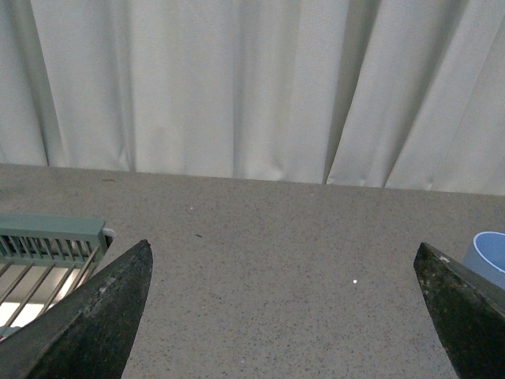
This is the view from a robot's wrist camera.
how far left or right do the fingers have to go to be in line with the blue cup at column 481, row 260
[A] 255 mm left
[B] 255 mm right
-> B
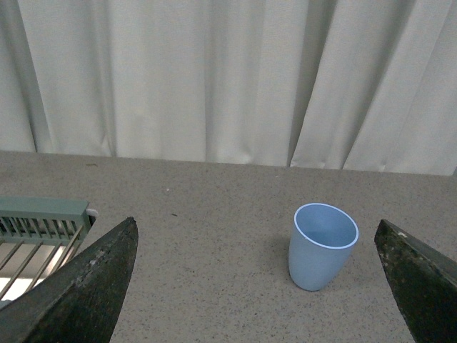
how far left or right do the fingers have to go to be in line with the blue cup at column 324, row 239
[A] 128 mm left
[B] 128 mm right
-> B
